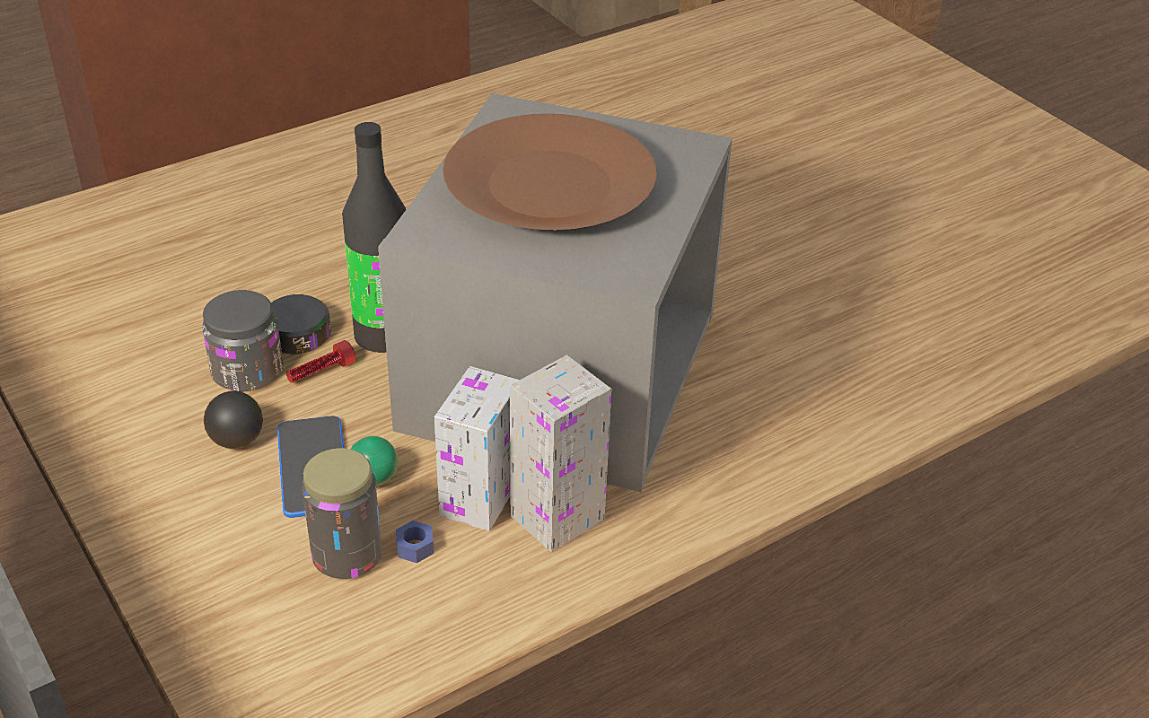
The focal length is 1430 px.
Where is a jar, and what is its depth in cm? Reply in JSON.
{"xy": [342, 513], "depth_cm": 143.7}
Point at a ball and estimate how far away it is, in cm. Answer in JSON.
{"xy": [378, 457], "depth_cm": 157.7}
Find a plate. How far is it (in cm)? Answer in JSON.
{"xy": [549, 171], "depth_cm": 162.2}
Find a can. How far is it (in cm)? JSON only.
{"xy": [302, 322], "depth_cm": 177.7}
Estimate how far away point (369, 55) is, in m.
2.915
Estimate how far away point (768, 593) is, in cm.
258.3
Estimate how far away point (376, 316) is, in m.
1.754
